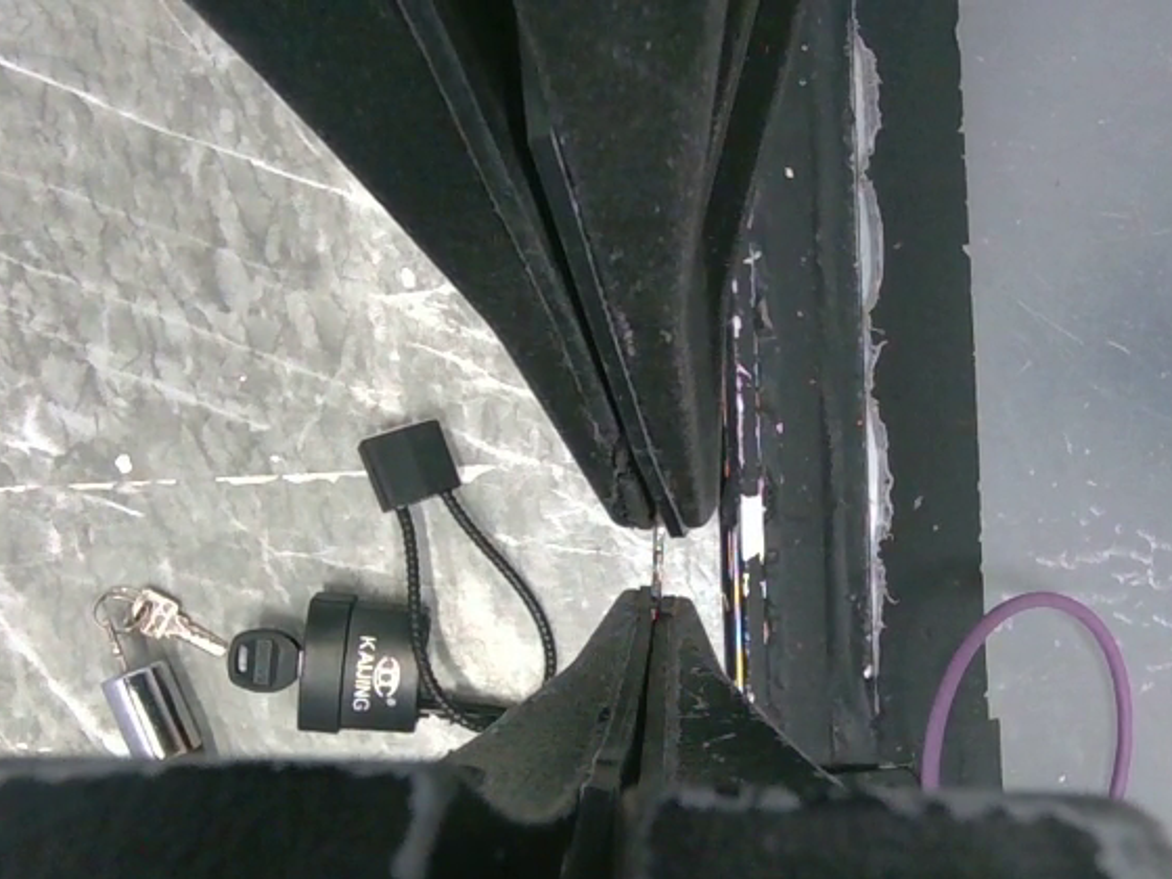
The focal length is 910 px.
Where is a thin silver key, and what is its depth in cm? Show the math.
Position in the image: (155, 612)
Endpoints: (130, 606), (213, 634)
Size in pixels = √((213 − 130)² + (634 − 606)²) = 88 px
True size ≈ 3.6 cm
Depth = focal length × true size / size in pixels = 910 × 3.6 / 88 = 37.2 cm
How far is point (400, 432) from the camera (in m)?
0.377
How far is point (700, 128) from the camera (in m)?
0.071
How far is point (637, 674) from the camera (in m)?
0.105
